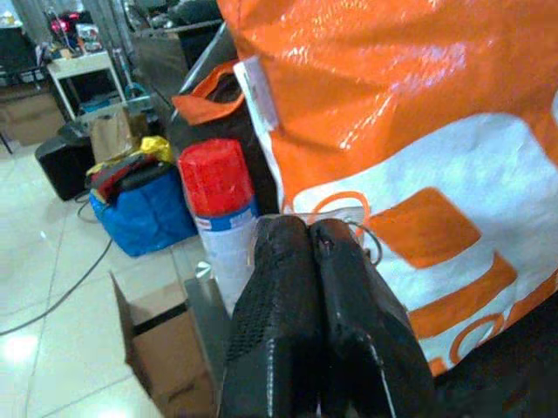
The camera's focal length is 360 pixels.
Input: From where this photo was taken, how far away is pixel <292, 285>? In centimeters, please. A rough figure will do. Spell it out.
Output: Seven centimetres
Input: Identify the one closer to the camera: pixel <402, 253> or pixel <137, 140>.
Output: Pixel <402, 253>
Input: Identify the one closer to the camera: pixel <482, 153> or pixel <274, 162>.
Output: Pixel <482, 153>
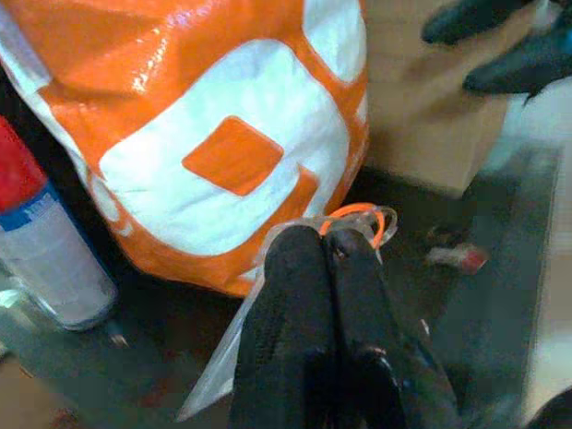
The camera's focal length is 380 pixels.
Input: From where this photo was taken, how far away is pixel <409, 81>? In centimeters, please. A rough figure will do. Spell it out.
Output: Forty-one centimetres
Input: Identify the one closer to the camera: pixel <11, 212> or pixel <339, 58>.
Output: Pixel <11, 212>
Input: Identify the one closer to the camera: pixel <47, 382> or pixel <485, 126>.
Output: Pixel <47, 382>
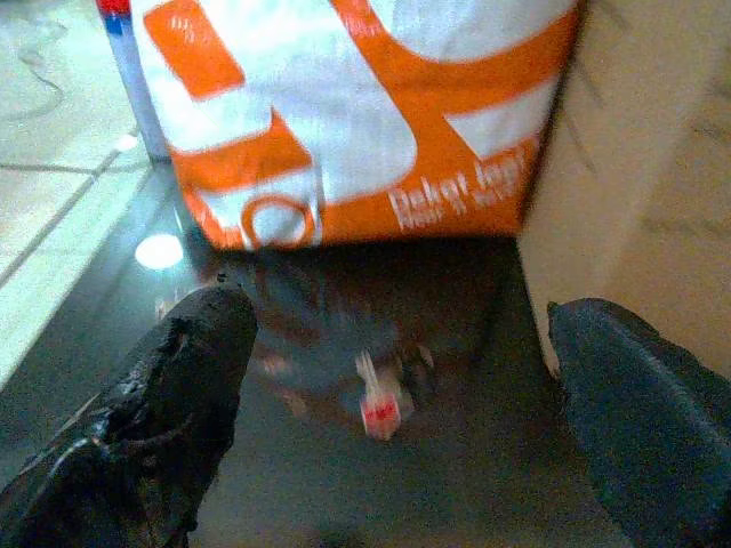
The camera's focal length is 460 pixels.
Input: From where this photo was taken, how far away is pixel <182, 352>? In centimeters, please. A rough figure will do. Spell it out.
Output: Seven centimetres
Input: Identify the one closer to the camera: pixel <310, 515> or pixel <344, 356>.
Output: Pixel <310, 515>
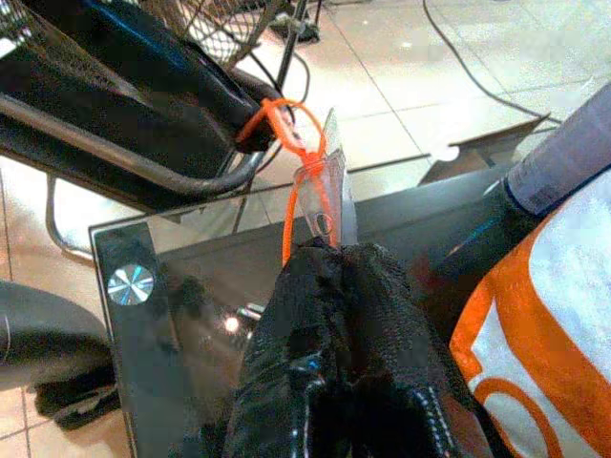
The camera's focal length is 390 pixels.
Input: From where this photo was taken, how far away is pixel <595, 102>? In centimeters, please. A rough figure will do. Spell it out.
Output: Twenty-nine centimetres
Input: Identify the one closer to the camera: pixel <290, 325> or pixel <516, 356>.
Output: Pixel <290, 325>
